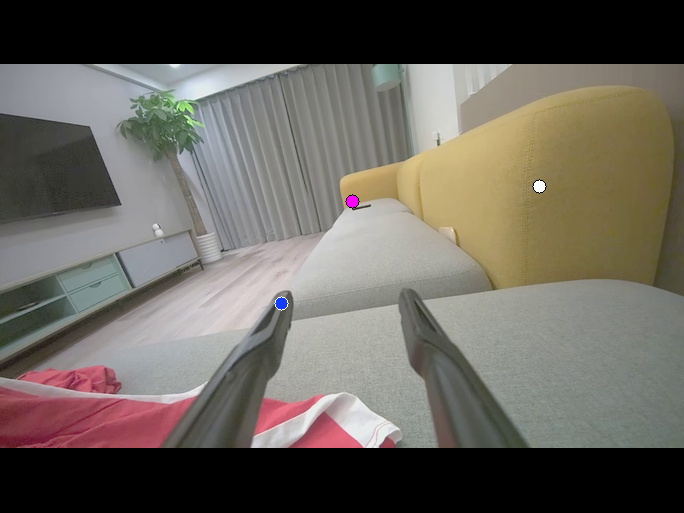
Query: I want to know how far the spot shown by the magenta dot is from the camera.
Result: About 2.93 m.
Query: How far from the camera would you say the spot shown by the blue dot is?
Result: About 0.10 m.
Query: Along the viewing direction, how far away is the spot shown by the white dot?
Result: Its depth is about 0.49 m.
